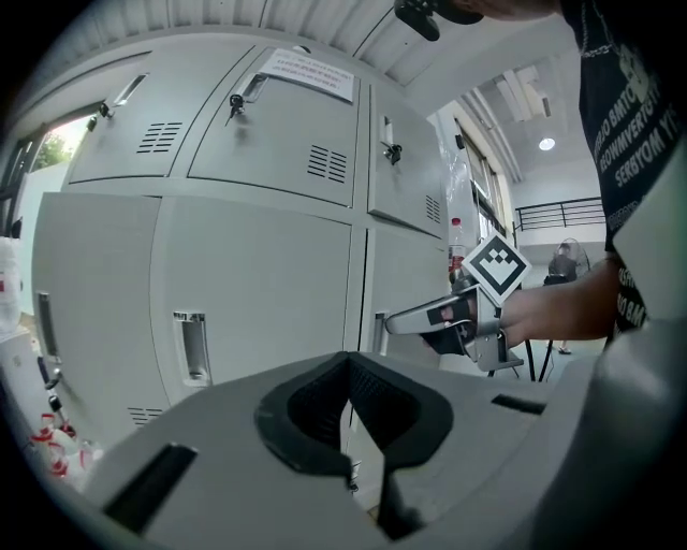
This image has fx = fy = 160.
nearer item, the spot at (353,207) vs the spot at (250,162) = spot at (250,162)
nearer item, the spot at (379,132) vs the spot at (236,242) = spot at (236,242)
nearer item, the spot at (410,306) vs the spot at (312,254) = spot at (312,254)
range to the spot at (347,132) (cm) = 26.3
